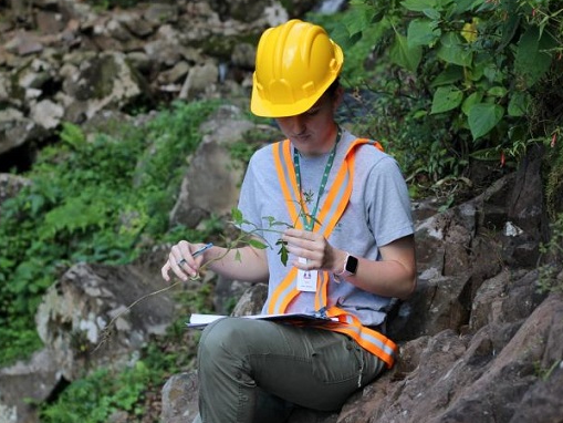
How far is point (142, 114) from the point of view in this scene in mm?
9929

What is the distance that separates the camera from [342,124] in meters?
6.83

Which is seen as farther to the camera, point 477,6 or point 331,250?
point 477,6

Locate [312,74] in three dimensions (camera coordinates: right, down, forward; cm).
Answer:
(11, -48, 366)

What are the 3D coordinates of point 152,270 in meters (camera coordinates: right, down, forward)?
(-0.93, 0.42, 7.54)

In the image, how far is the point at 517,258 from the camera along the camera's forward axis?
410cm

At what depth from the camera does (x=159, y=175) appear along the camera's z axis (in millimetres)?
8433

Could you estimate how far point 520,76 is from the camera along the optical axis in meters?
4.21

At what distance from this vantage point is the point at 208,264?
383 centimetres

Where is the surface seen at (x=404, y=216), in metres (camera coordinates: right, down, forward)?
(0.43, 0.02, 3.66)

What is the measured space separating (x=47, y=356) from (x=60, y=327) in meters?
0.25

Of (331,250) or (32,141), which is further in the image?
(32,141)

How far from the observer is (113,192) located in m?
8.73

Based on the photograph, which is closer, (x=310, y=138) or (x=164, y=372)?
(x=310, y=138)

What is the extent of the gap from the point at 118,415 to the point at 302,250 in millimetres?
3489

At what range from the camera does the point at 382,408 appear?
142 inches

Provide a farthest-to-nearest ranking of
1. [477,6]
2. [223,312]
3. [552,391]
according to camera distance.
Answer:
[223,312] > [477,6] > [552,391]

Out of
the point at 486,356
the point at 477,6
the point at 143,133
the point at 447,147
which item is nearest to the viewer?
the point at 486,356

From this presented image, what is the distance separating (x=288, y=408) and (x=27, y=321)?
453 cm

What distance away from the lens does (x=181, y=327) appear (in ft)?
22.4

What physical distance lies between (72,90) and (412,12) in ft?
18.3

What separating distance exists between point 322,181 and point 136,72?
6799 millimetres

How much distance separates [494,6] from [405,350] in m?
1.33
